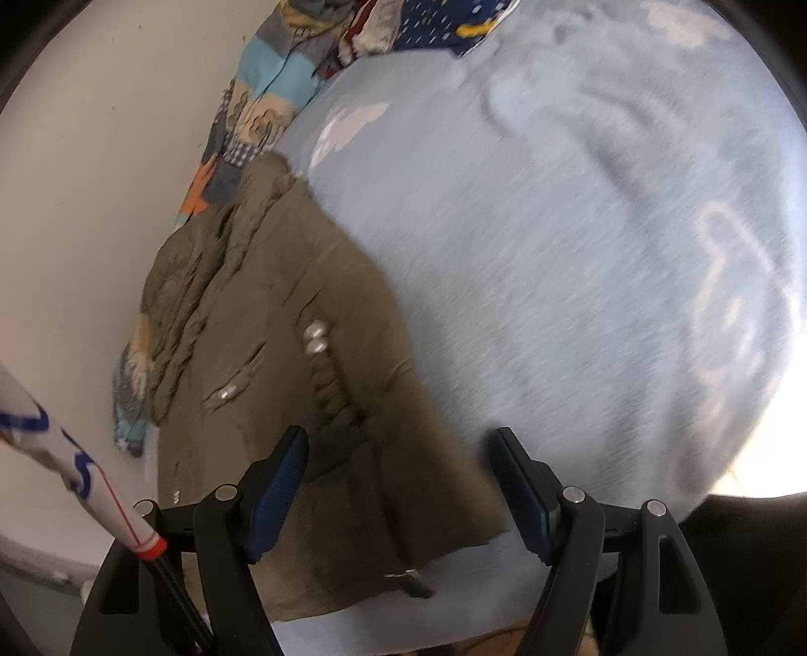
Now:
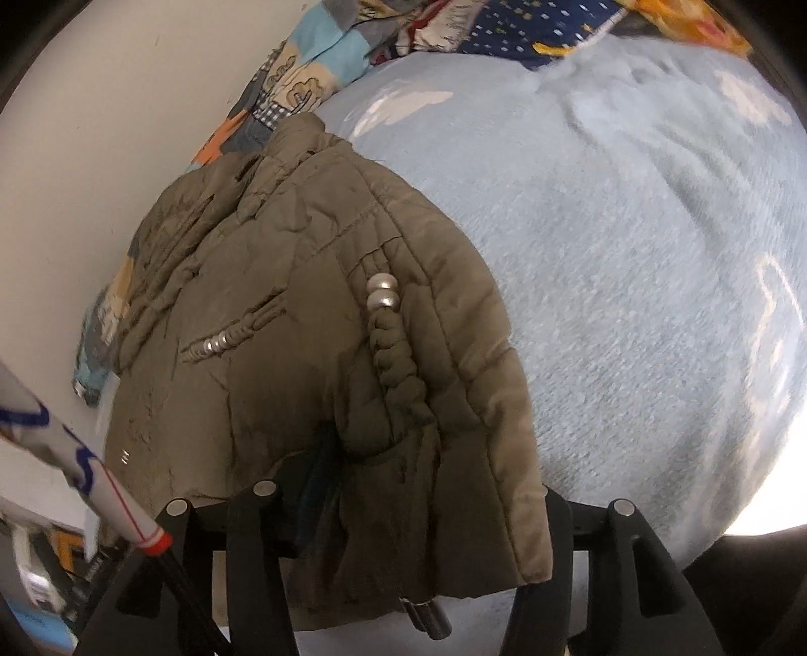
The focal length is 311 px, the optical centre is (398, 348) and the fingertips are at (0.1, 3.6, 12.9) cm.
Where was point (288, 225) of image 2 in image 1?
[261, 282]
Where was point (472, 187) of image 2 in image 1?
[401, 211]
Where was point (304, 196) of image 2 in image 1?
[266, 255]
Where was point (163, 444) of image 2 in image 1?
[204, 480]
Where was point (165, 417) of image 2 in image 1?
[201, 457]
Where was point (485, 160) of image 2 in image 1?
[413, 177]
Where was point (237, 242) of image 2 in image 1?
[230, 297]
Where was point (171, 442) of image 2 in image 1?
[210, 478]
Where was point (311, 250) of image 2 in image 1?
[277, 305]
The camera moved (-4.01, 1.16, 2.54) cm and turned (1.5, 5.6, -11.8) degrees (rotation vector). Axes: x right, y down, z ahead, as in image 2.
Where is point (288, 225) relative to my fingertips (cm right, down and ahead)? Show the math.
Match in image 1: (261, 282)
Lens distortion: large, but it has little effect on this depth
Without the rotation = (261, 282) rotated by (-1.5, -5.6, 11.8) degrees = (241, 257)
Parallax in x = 241 − 288 = -47 px
Pixels from centre = 241 − 398 = -157 px
Depth = (focal length × move right − pixels from centre × move ahead) ÷ parallax = (311 × (-4.01) − (-157) × 2.54) ÷ (-47) = (-1247.11 − (-398.78)) ÷ (-47) = -848.33 ÷ (-47) = 18.0 cm
Right of the camera ≈ -7.2 cm
Down from the camera ≈ -7.9 cm
From the fingertips = (right, down, depth) − fingertips = (-7.2, -7.9, 18.0) − (0.1, 3.6, 12.9) = (-7.3, -11.5, 5.1) cm
Would the fingertips close on that exact spot? no
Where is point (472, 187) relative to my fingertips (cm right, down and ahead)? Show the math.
Match in image 1: (401, 211)
Lens distortion: too large to triangulate
Depth ≈ 15.7 cm
Right of the camera ≈ 4.2 cm
Down from the camera ≈ -9.2 cm
From the fingertips = (right, down, depth) − fingertips = (4.2, -9.2, 15.7) − (0.1, 3.6, 12.9) = (4.1, -12.8, 2.8) cm
Would the fingertips close on that exact spot? no
